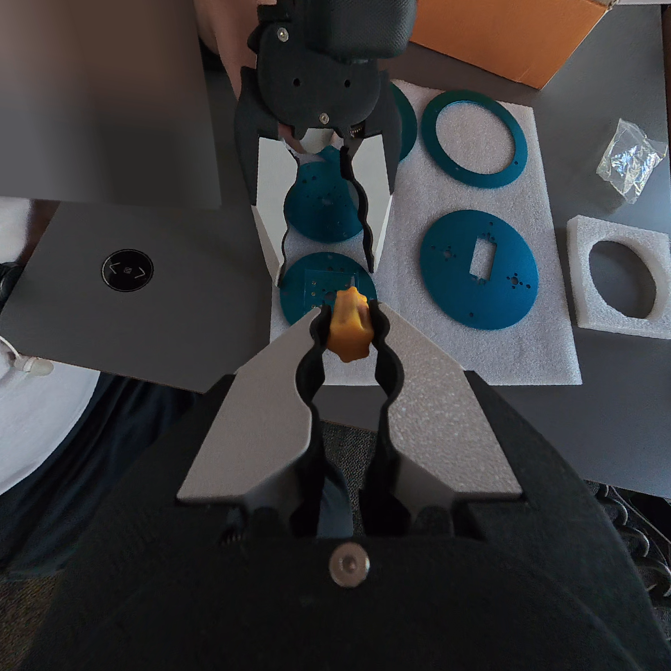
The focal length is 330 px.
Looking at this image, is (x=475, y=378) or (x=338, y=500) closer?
(x=475, y=378)

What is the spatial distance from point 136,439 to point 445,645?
408 millimetres

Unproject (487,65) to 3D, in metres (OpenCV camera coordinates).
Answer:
(0.173, -0.304, 0.361)

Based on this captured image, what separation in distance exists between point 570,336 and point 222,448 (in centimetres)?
33.4

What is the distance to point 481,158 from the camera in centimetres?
33.2

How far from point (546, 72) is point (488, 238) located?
0.22 m

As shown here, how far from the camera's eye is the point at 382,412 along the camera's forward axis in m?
0.08

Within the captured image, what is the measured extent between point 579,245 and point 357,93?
10.35 inches

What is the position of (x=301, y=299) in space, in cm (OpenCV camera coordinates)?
(-2.6, -2.9, 26.7)

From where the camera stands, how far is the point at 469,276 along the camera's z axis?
0.30 meters

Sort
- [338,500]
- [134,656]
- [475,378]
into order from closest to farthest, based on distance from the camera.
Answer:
[134,656] < [475,378] < [338,500]

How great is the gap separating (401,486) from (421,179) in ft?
1.03

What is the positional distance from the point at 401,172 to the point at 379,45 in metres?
0.20

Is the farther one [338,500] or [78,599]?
[338,500]

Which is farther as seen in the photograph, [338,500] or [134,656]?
[338,500]

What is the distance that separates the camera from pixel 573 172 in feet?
1.15

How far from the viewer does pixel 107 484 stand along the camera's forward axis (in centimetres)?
34.4

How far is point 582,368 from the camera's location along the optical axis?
29.6 centimetres

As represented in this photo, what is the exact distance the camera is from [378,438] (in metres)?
0.08

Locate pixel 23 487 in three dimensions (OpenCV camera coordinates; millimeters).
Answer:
(-284, 140, 323)

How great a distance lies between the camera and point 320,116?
0.655 ft

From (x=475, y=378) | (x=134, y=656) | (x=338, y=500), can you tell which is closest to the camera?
(x=134, y=656)

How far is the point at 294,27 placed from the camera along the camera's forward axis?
0.17 metres
